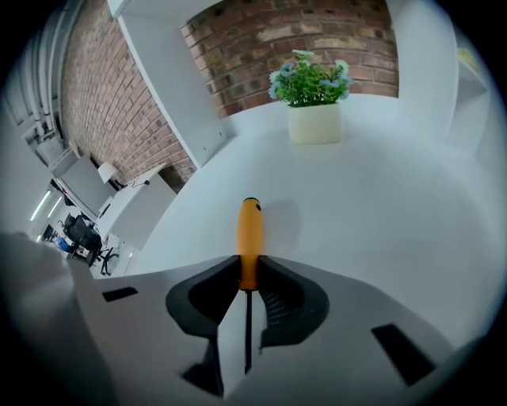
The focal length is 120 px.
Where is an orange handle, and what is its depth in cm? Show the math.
Location: (249, 237)
Edge pixels: (237, 243), (264, 243)
Size in pixels = 264 − 237 = 27 px
Real size ≈ 2.7 cm
Distance = focal length × real size ÷ size in pixels = 120 × 2.7 ÷ 27 = 12.0 cm
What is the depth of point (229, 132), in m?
0.45
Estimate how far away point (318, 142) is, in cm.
21.7
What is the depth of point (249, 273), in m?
0.10
